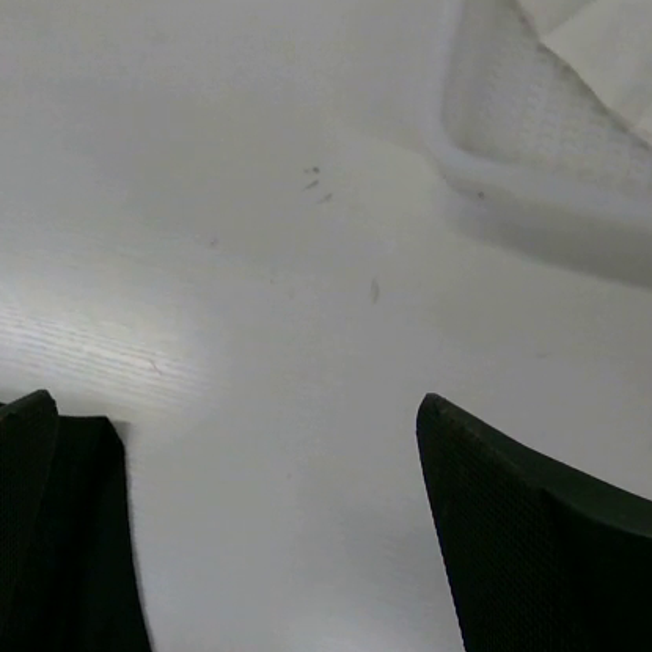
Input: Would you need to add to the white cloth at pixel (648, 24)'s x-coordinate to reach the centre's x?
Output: No
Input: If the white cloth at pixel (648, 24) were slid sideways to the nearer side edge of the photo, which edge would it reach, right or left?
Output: Right
